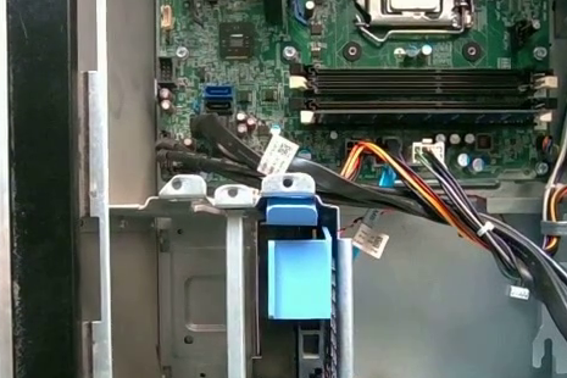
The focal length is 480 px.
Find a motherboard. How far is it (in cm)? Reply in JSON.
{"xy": [404, 43], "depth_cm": 29.8}
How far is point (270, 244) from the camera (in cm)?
15.7
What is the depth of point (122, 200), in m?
0.231
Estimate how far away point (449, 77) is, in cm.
29.3
